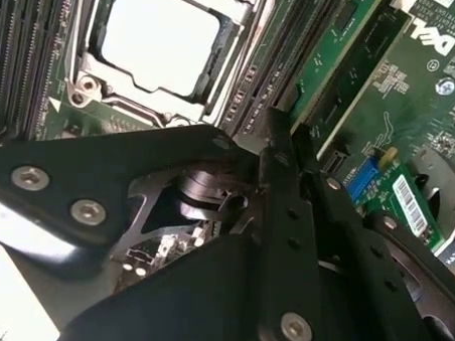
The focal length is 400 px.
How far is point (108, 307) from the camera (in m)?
0.063
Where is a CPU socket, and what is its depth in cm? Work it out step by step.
Location: (172, 13)
Edge pixels: (79, 4), (255, 46)
Apparent size = √((255 − 79)² + (46 − 4)²) = 181 px
Real size ≈ 7.6 cm
Distance from the camera = focal length × real size ÷ apparent size = 400 × 7.6 ÷ 181 = 16.8 cm
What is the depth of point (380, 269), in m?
0.089
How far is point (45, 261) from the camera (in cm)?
7.0
